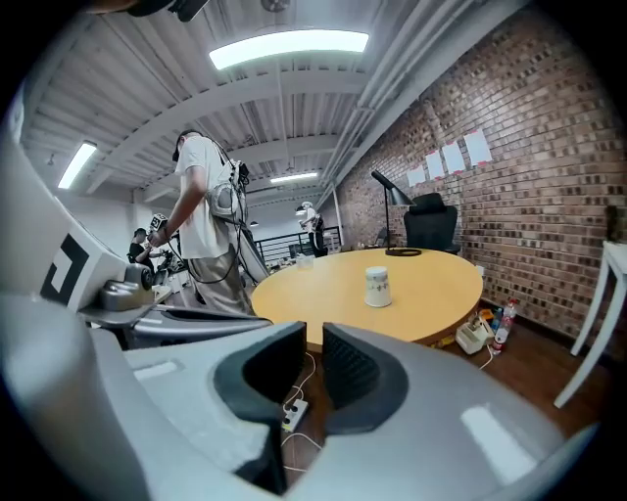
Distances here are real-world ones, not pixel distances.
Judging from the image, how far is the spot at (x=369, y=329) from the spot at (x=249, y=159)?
3606 mm.

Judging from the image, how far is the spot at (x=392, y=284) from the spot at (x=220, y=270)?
889 mm.

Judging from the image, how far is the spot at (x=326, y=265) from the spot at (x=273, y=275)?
326 mm.

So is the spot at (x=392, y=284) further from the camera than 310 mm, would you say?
Yes.

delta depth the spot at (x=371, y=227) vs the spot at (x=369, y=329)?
3009 mm.

